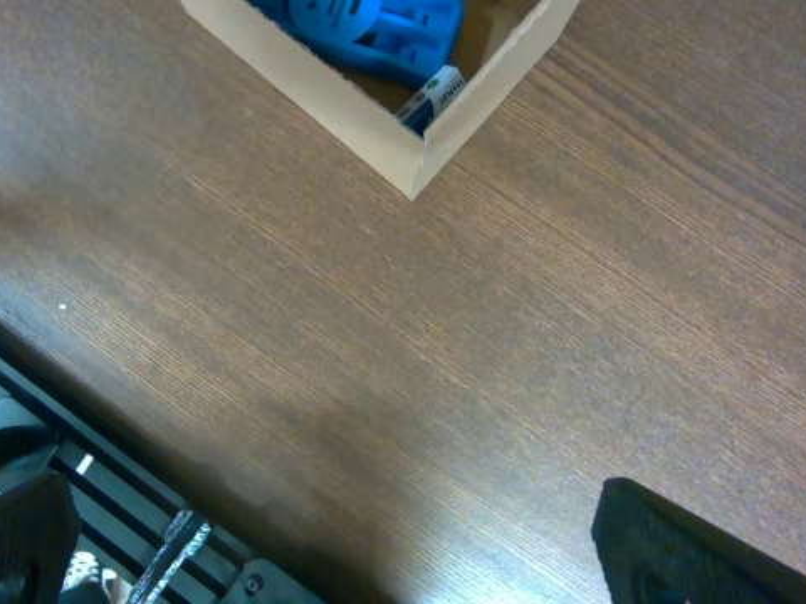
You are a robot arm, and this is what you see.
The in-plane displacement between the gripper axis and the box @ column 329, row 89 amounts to 5 millimetres left and 55 millimetres up.
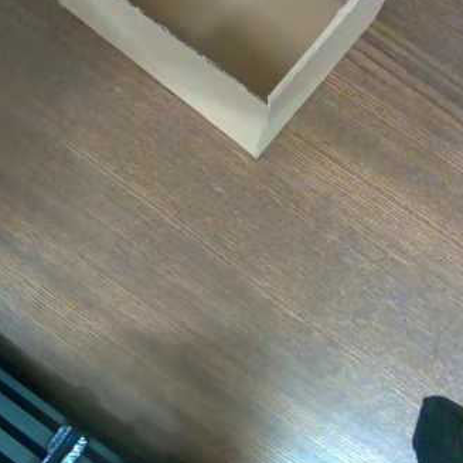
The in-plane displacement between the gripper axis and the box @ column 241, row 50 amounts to 30 millimetres right and 62 millimetres up.
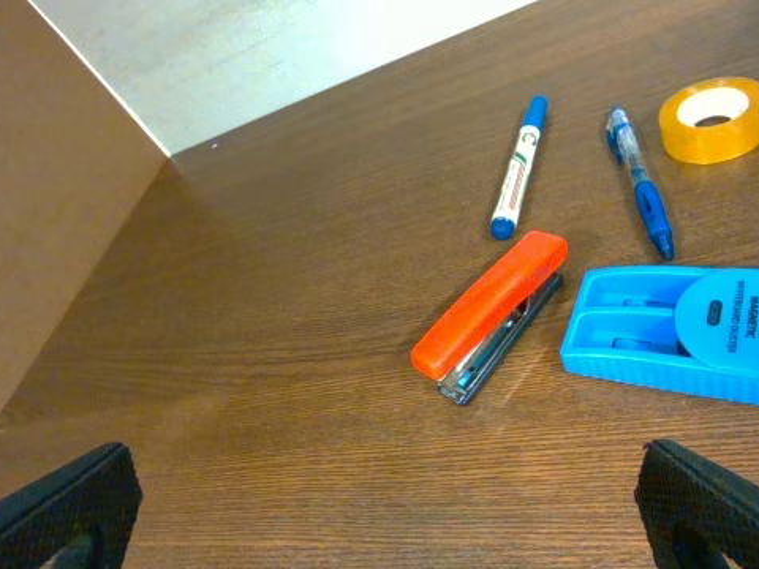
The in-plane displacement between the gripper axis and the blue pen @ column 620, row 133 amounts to 144 millimetres right and 16 millimetres up.
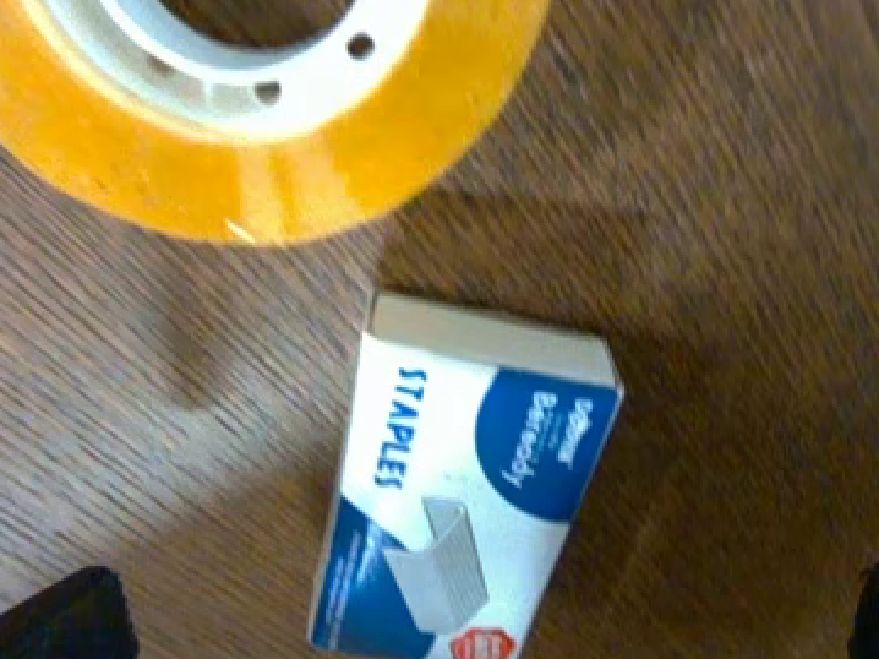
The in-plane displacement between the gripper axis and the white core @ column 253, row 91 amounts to 22 millimetres left and 59 millimetres up.
